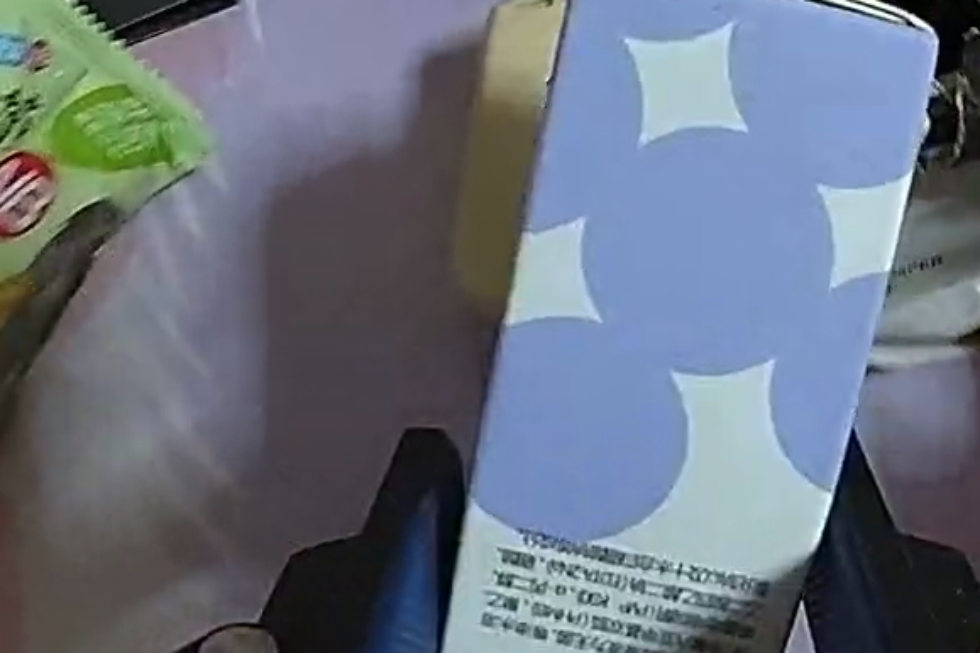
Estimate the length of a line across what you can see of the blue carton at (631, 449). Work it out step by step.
Real size ≈ 3.4 cm
Edges: (480, 427), (836, 481)
Size in pixels = √((836 − 480)² + (481 − 427)²) = 360 px
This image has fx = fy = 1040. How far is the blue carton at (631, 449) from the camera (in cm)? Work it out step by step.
Distance = focal length × real size / size in pixels = 1040 × 3.4 / 360 = 9.8 cm
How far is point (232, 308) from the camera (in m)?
0.172
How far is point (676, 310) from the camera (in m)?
0.095
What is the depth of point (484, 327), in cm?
17.3
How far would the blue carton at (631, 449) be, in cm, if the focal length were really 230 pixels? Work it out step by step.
Distance = focal length × real size / size in pixels = 230 × 3.4 / 360 = 2.2 cm
